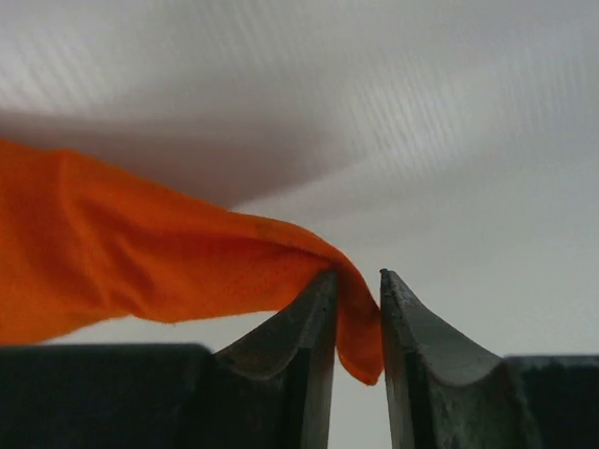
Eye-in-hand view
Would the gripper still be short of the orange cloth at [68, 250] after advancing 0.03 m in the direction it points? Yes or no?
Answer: No
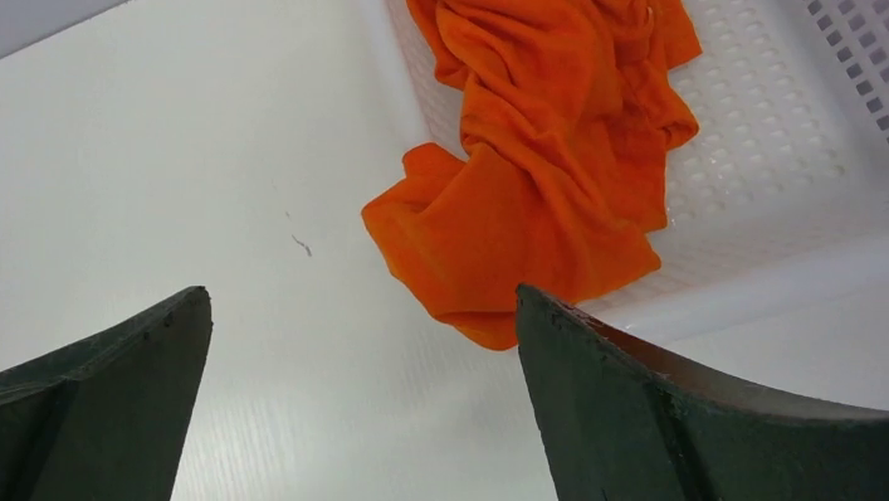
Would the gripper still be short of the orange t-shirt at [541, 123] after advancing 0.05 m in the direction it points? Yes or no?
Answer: Yes
